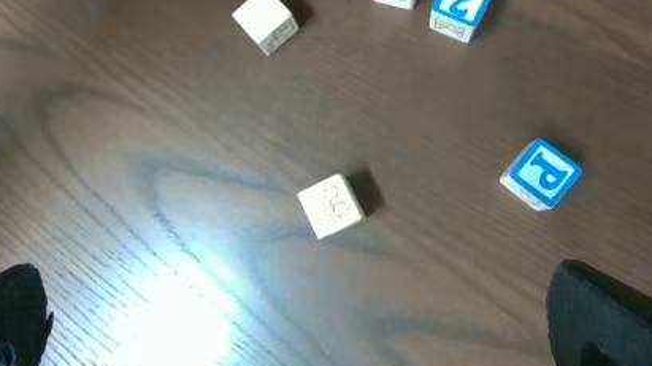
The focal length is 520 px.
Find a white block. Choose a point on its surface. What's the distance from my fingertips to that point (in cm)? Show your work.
Where the fingertips would meet: pixel (287, 303), depth: about 9.5 cm
White block: pixel (330, 205), depth: about 31.2 cm
Forward = object depth - fingertip depth = 31.2 - 9.5 = 21.7 cm
Right of the fingertips: about 2.6 cm
Down from the fingertips: about 2.0 cm
Total distance = sqrt(forward^2 + right^2 + down^2) = sqrt(21.7^2 + 2.6^2 + 2.0^2) = 21.9 cm
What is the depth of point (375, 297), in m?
0.323
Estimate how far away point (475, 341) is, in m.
0.306
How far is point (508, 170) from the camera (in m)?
0.310
